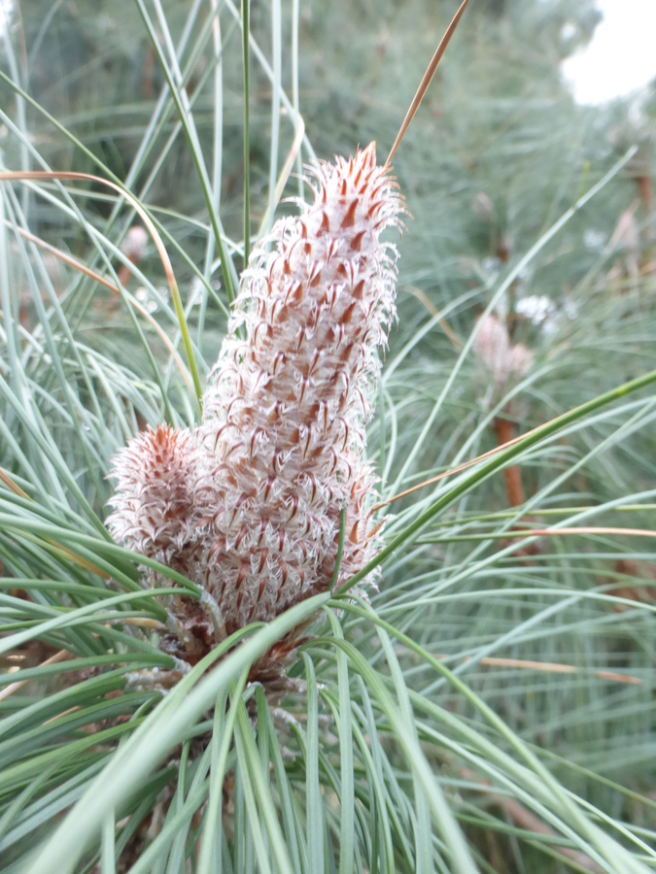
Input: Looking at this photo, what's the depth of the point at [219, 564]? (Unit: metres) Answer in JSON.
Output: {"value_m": 0.142}
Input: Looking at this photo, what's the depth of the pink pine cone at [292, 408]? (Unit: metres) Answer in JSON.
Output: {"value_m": 0.134}
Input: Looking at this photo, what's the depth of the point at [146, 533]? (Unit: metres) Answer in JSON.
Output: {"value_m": 0.140}
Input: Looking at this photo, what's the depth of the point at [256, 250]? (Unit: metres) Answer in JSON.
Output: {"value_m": 0.148}
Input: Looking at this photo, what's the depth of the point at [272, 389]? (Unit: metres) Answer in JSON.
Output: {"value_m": 0.134}
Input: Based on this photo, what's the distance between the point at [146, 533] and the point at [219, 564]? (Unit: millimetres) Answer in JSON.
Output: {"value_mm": 14}
